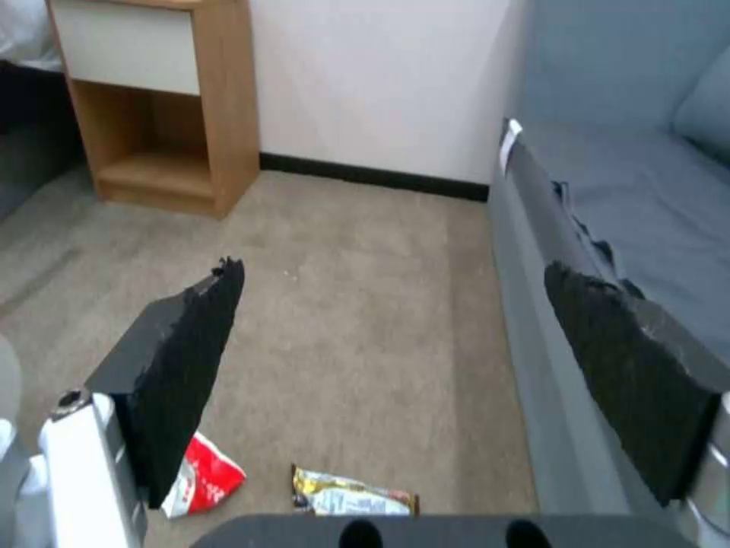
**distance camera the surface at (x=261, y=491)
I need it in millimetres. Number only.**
571

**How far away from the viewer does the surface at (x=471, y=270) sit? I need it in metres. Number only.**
1.017

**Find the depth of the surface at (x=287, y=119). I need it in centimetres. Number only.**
127.7

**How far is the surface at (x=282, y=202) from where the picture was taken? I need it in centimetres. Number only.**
119.5

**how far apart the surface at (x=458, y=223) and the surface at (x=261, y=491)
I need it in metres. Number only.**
0.854

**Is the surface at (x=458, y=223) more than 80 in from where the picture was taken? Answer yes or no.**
No

